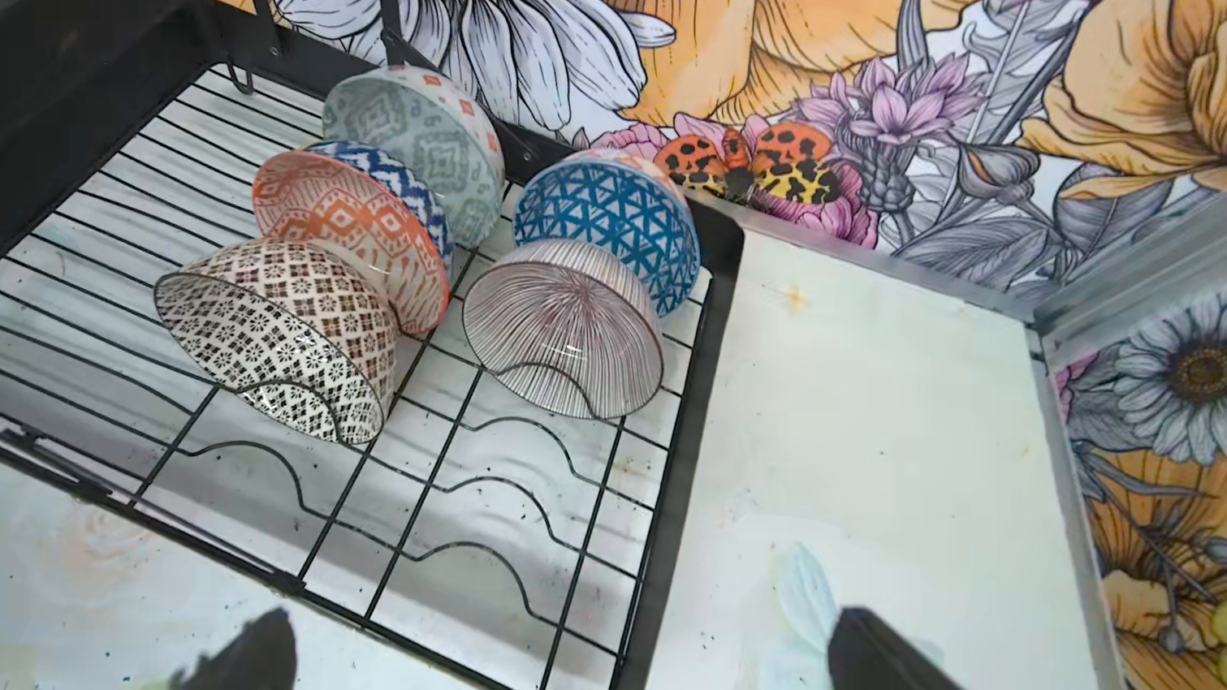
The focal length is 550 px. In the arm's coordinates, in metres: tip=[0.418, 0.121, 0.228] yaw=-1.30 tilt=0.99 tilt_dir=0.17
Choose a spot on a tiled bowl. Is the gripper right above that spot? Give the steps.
Tiled bowl: pixel (561, 329)
Spot straight below the gripper: (494, 654)
Error right in the image: about 0.032 m
Error up in the image: about 0.167 m
Image right, in the arm's axes = (cos(yaw), sin(yaw)) = (cos(-1.30), sin(-1.30)) = (0.267, -0.964)
Image up, in the arm's axes = (-sin(yaw), cos(yaw)) = (0.964, 0.267)
Move = error right * image right + error up * image up = 0.032 * (0.267, -0.964) + 0.167 * (0.964, 0.267) = (0.170, 0.014) m
Goal = tip + move = (0.418, 0.121) + (0.170, 0.014) = (0.588, 0.135) m
Length of the move = sqrt(0.170^2 + 0.014^2) = 0.171 m
Lined up (within 0.02 m)? 0.171 >= 0.02, so no
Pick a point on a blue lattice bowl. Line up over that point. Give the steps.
Blue lattice bowl: pixel (594, 200)
Spot straight below the gripper: (494, 654)
Error right in the image: about 0.038 m
Error up in the image: about 0.201 m
Image right, in the arm's axes = (cos(yaw), sin(yaw)) = (cos(-1.30), sin(-1.30)) = (0.267, -0.964)
Image up, in the arm's axes = (-sin(yaw), cos(yaw)) = (0.964, 0.267)
Move = error right * image right + error up * image up = 0.038 * (0.267, -0.964) + 0.201 * (0.964, 0.267) = (0.204, 0.017) m
Goal = tip + move = (0.418, 0.121) + (0.204, 0.017) = (0.622, 0.138) m
Length of the move = sqrt(0.204^2 + 0.017^2) = 0.205 m
Lined up before the move (within 0.02 m)? 0.205 >= 0.02, so no
